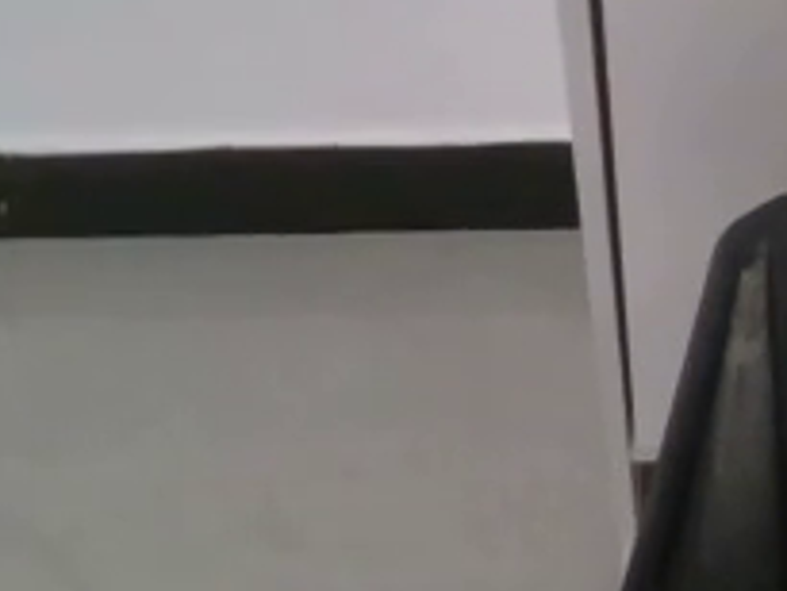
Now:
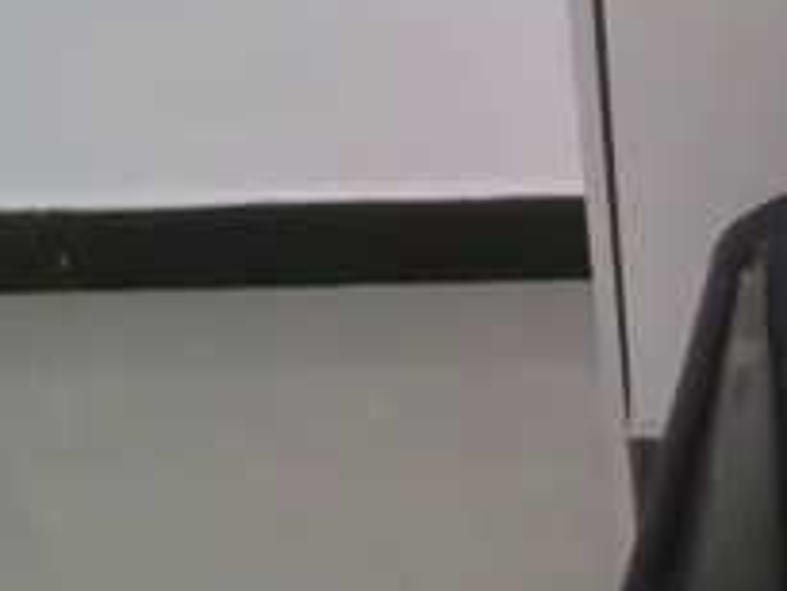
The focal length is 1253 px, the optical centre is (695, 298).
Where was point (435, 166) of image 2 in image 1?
[416, 108]
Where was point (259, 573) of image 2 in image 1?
[224, 571]
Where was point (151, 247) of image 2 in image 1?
[102, 192]
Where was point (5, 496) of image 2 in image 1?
out of view
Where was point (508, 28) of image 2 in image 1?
out of view
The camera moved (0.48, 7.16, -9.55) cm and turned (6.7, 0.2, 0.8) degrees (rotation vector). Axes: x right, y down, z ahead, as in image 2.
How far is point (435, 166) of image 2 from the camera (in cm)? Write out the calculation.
In image 1: (416, 108)
Lens distortion: small
Corrected for the turn = (416, 108) rotated by (-6.7, -0.2, -0.8) degrees = (413, 260)
Shift in y = 260 − 166 = 94 px
Pixels from centre = 260 − 298 = -38 px
Depth = (focal length × move down − pixels from centre × move ahead) ÷ shift = (1253 × 7.16 − (-38) × (-9.55)) ÷ 94 = (8971.48 − 362.9) ÷ 94 = 8608.58 ÷ 94 = 91.6 cm
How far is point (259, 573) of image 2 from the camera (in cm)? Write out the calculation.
In image 1: (224, 571)
Lens distortion: small
Corrected for the turn = (224, 571) rotated by (-6.7, -0.2, -0.8) degrees = (208, 737)
Shift in y = 737 − 573 = 164 px
Pixels from centre = 737 − 298 = 439 px
Depth = (focal length × move down − pixels from centre × move ahead) ÷ shift = (1253 × 7.16 − 439 × (-9.55)) ÷ 164 = (8971.48 − (-4192.45)) ÷ 164 = 13163.93 ÷ 164 = 80.3 cm
